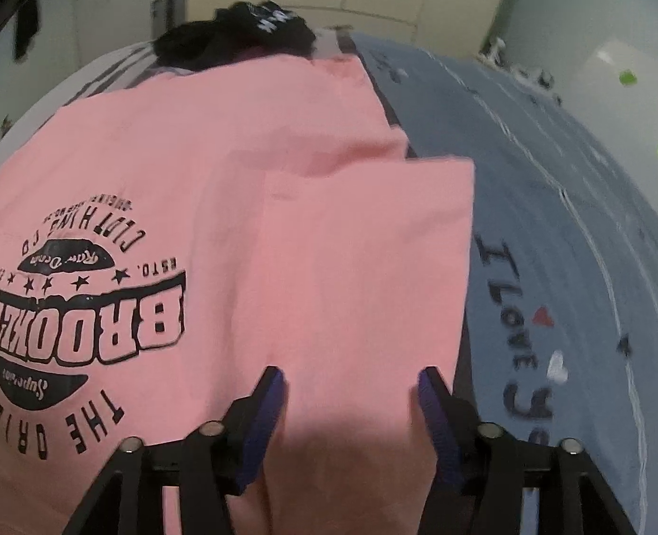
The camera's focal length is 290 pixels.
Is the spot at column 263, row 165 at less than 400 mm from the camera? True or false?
true
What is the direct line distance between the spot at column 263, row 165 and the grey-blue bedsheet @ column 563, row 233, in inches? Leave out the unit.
12.2
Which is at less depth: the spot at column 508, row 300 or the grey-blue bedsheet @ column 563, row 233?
spot at column 508, row 300
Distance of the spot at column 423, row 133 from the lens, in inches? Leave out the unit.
12.0
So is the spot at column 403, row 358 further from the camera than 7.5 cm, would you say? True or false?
true
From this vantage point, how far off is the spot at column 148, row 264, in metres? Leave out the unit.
0.155
